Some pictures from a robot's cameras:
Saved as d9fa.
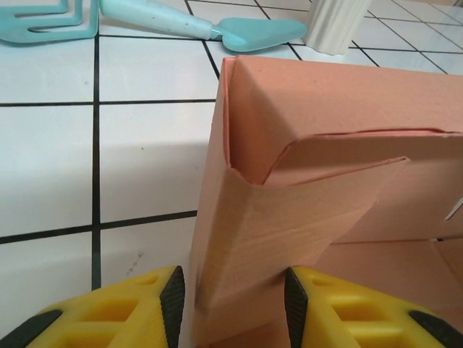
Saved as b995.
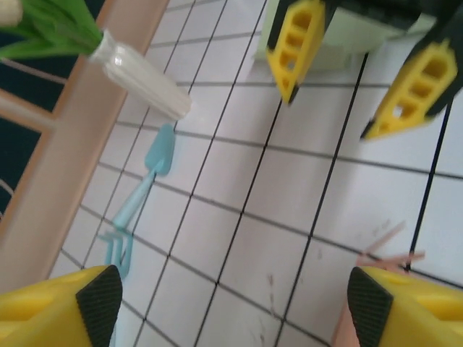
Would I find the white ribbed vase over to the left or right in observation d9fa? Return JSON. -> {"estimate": "right"}
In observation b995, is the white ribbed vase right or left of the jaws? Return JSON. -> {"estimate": "left"}
